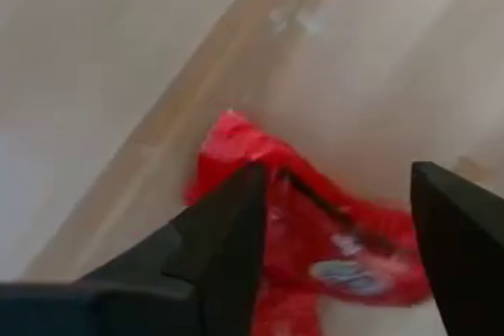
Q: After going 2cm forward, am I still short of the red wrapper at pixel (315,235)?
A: no
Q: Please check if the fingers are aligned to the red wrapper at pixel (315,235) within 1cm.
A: no
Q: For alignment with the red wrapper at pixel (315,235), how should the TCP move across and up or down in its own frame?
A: 0.5cm to the left / 2.0cm down
